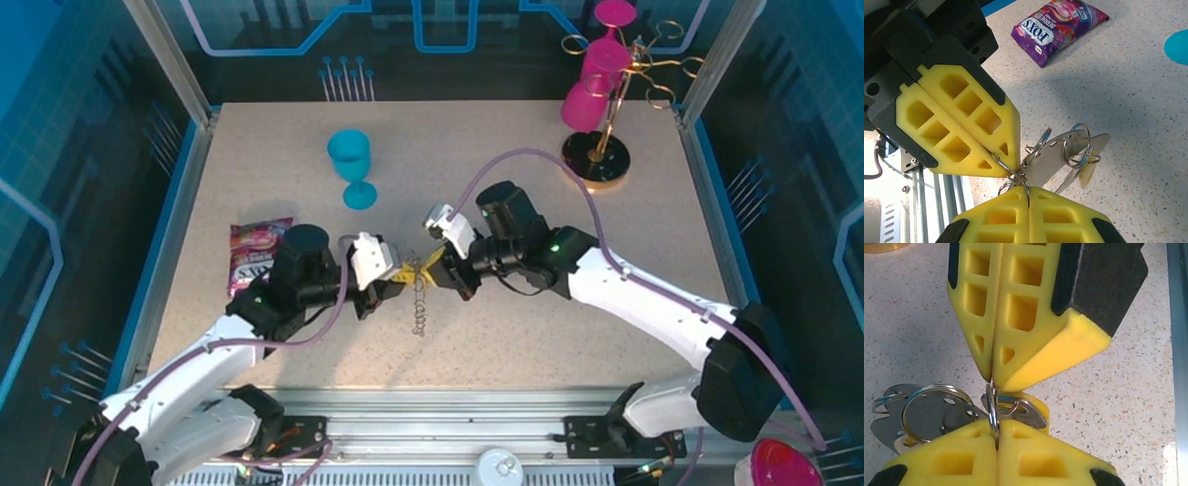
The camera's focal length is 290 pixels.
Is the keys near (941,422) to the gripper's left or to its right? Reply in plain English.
I'd say left.
